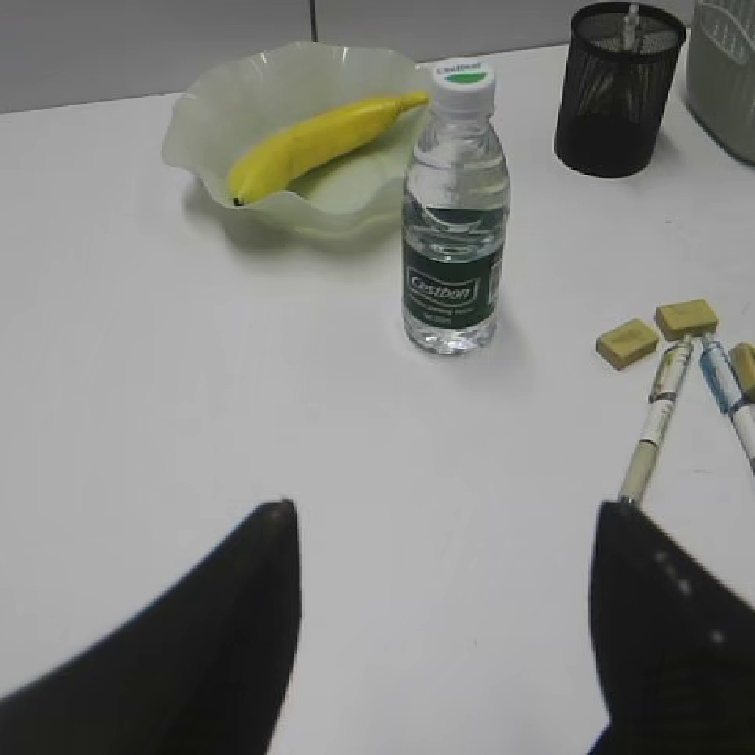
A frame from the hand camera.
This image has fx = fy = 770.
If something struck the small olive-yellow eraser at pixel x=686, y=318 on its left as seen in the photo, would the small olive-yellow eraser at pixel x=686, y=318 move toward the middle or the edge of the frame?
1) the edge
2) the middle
1
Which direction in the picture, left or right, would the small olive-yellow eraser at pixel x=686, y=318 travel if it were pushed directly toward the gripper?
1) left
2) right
1
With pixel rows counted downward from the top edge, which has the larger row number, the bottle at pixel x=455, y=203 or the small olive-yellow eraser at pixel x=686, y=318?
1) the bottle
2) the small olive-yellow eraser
2
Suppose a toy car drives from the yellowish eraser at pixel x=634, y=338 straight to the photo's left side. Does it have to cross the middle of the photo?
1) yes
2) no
1
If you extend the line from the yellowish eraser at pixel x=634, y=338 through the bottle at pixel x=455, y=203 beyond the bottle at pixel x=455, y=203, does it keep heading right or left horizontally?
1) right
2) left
2
